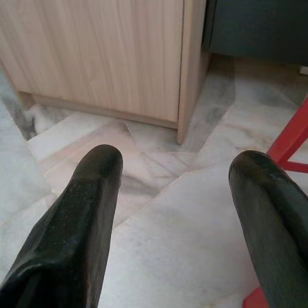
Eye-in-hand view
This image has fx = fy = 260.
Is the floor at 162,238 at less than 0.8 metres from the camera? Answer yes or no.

yes

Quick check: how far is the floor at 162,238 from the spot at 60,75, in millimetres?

roughly 520 millimetres

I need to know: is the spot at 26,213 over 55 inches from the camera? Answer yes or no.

no

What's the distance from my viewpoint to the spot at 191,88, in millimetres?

roughly 718 millimetres

